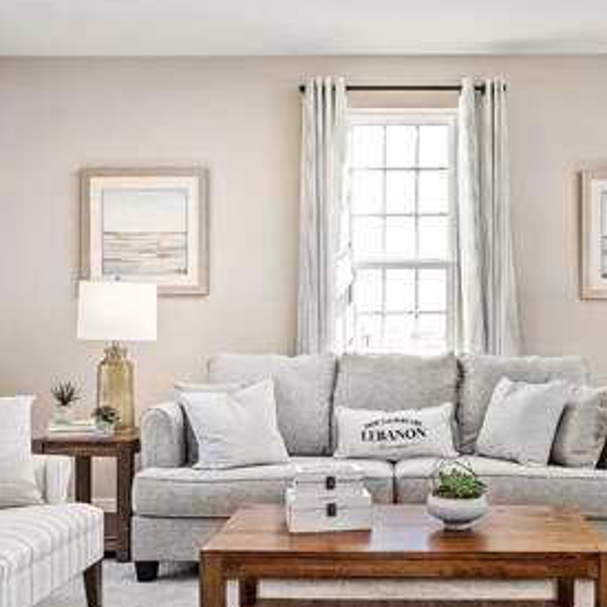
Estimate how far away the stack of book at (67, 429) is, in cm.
422.7
